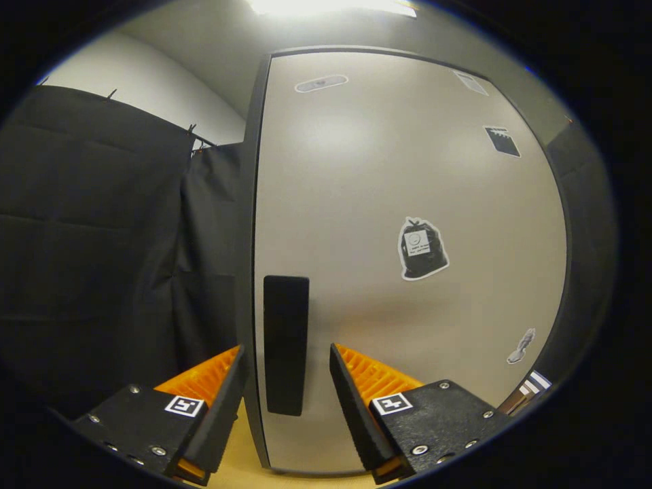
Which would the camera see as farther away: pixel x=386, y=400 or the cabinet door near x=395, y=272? the cabinet door near x=395, y=272
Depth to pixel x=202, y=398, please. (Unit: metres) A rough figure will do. 0.07 m
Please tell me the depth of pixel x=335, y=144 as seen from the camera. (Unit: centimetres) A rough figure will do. 18 cm
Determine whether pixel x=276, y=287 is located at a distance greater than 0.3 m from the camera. no
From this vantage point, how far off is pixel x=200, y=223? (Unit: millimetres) 405 mm
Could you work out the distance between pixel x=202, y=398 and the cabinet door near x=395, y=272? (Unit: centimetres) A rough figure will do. 15 cm
